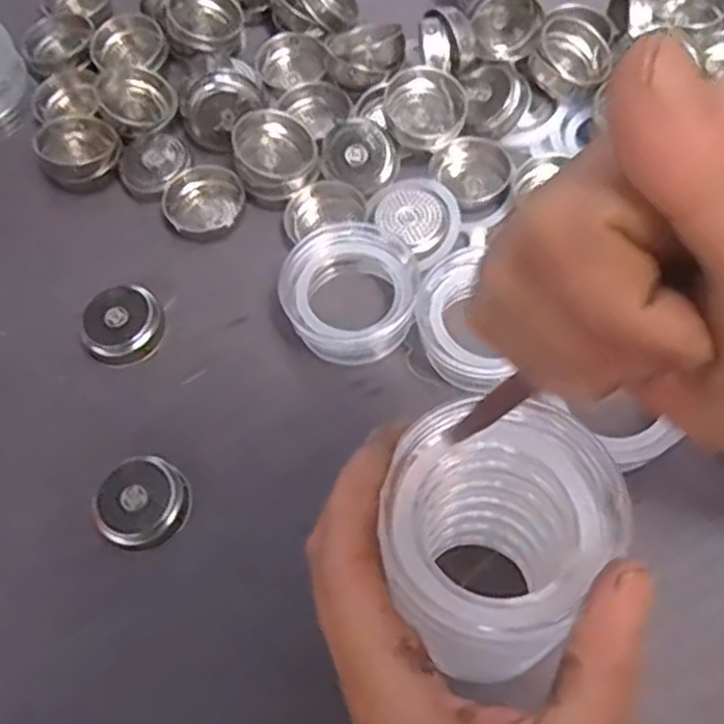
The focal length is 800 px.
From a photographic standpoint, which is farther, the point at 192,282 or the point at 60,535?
the point at 192,282

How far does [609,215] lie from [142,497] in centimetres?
29.2

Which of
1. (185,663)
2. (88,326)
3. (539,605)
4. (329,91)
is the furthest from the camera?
(329,91)

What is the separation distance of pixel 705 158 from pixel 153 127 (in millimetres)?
411

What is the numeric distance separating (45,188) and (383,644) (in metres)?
0.378

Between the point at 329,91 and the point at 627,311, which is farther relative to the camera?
the point at 329,91

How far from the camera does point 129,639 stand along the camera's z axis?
350mm

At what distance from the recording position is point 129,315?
415 mm

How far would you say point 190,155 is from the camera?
1.558 ft

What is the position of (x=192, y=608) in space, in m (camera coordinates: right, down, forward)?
(-0.075, 0.109, 0.353)

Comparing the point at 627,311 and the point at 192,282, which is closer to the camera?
the point at 627,311

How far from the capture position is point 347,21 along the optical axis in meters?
0.510

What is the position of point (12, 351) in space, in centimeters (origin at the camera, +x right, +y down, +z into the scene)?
(-18.4, -0.5, 42.4)

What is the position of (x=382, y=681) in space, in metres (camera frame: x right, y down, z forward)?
(0.005, 0.081, 0.202)

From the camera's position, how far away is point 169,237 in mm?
449

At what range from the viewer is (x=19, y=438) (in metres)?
0.400

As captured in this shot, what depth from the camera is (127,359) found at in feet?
1.359

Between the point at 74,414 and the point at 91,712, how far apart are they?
0.141 metres

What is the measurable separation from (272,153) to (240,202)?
0.033 meters

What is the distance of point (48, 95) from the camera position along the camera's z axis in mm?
490

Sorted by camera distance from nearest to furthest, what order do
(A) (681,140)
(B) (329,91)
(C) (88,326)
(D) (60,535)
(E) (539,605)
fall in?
1. (A) (681,140)
2. (E) (539,605)
3. (D) (60,535)
4. (C) (88,326)
5. (B) (329,91)

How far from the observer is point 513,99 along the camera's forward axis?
454 mm

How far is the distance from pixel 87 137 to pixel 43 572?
25.3 cm
